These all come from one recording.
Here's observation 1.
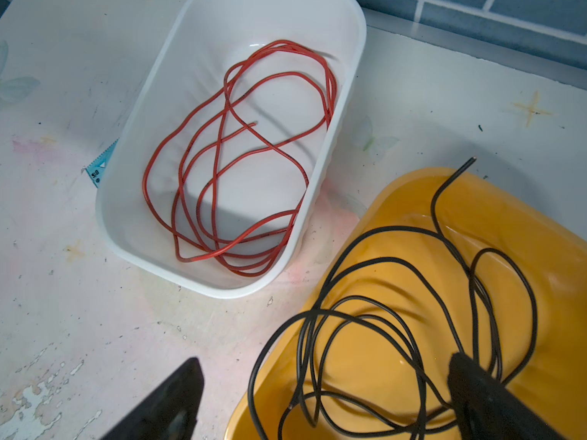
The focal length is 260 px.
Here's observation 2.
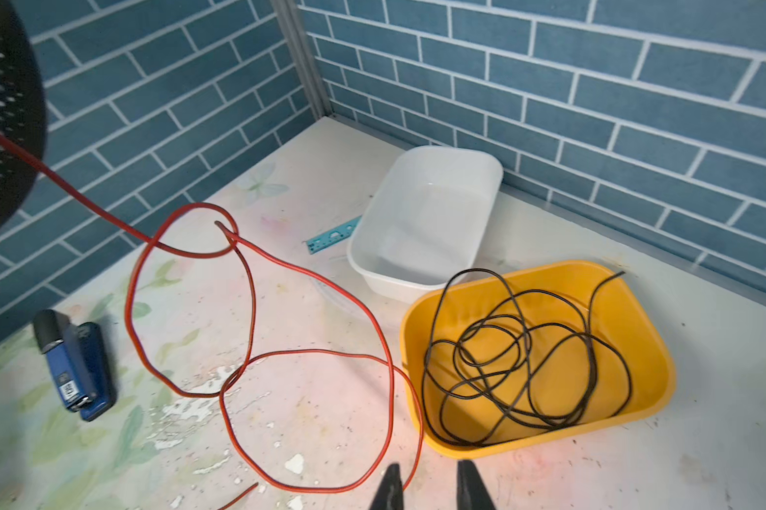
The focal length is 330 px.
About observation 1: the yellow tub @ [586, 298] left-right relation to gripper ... right
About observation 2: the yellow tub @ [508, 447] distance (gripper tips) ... 8.2in
